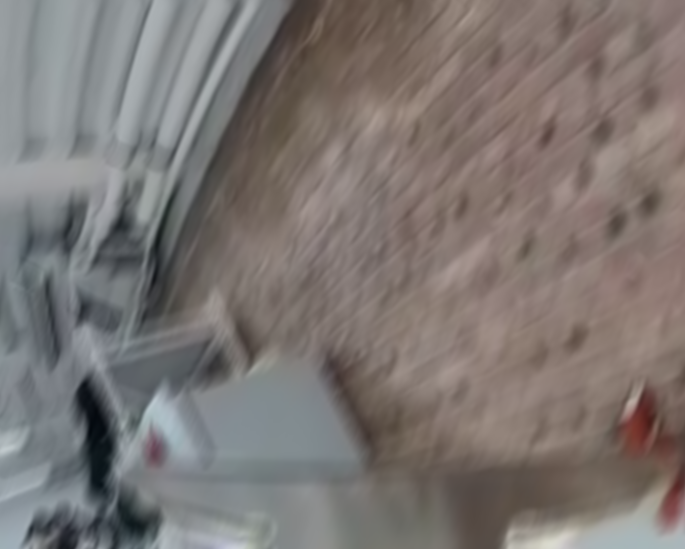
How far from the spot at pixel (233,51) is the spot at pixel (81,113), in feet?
About 2.8ft.

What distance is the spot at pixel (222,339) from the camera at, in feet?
About 5.8ft.

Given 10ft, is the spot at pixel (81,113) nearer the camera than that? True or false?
True.

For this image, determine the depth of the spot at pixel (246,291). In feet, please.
About 5.8ft.

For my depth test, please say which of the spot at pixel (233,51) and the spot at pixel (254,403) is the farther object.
The spot at pixel (233,51).

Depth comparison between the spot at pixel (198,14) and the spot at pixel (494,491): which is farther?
The spot at pixel (198,14).

